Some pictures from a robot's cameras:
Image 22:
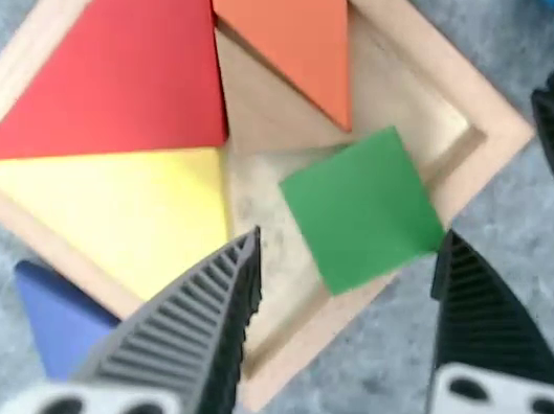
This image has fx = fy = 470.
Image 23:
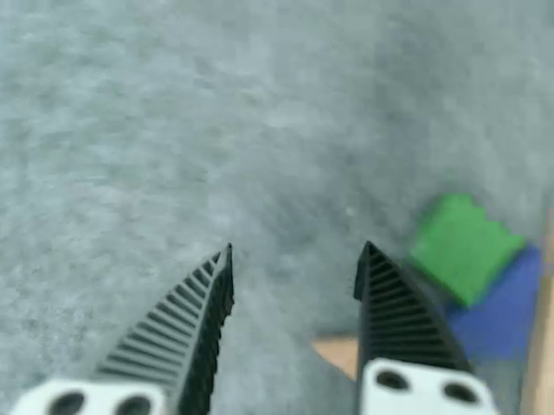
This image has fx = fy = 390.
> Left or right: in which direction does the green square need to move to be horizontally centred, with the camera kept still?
left
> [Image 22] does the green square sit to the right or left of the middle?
right
